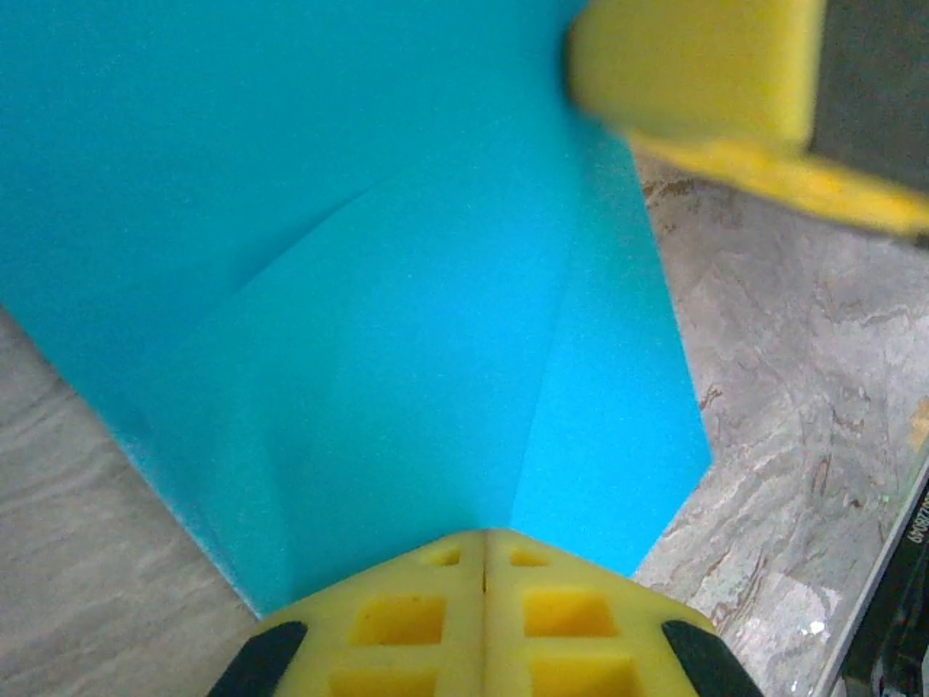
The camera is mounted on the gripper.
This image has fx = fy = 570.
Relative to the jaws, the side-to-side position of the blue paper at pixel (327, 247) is 2.0 cm left.
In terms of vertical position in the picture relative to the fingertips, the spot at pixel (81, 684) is further down.
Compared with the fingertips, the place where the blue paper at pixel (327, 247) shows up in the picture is higher.
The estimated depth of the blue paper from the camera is 7.3 cm.
